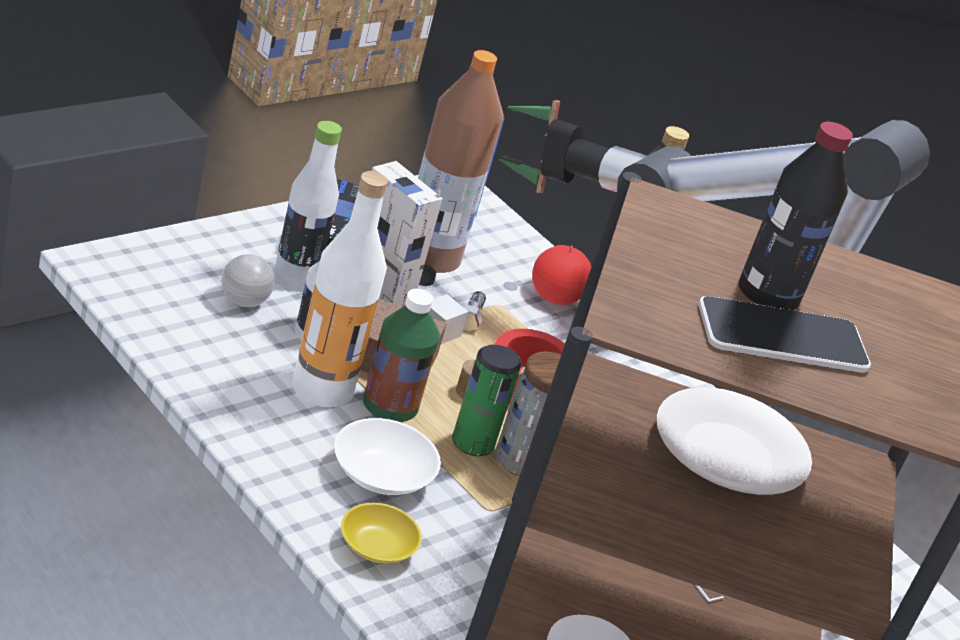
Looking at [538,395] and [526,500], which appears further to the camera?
[538,395]

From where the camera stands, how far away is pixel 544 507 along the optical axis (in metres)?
1.663

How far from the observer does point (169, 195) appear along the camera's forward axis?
3.381 metres

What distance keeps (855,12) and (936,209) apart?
1.211 metres

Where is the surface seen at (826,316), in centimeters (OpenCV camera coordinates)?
(32.3, -0.3, 162.4)

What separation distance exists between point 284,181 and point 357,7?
1.740 feet

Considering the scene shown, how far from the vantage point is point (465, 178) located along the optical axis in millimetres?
2278

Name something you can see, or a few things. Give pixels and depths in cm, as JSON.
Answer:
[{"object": "plate", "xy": [734, 441], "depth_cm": 181.7}, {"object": "bottle", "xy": [798, 222], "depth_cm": 157.2}]

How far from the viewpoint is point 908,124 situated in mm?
1942

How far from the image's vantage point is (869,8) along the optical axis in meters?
5.670

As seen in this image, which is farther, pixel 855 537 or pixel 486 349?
pixel 486 349

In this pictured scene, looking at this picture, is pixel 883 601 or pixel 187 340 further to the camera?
pixel 187 340

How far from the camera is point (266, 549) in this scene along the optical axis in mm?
3009

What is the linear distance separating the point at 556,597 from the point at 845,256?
486 millimetres

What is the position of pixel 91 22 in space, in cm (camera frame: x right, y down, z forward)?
(-97.3, -74.5, 435.8)

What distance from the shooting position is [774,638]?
192.6 centimetres

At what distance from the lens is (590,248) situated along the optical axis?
4.071m

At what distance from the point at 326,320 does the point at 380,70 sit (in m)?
2.492
